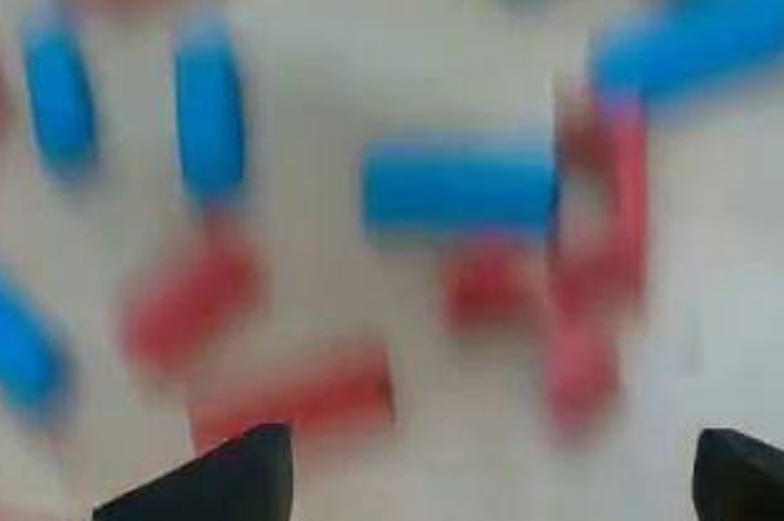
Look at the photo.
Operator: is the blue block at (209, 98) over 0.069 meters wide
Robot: no
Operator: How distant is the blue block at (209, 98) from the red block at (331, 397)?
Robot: ~0.156 meters
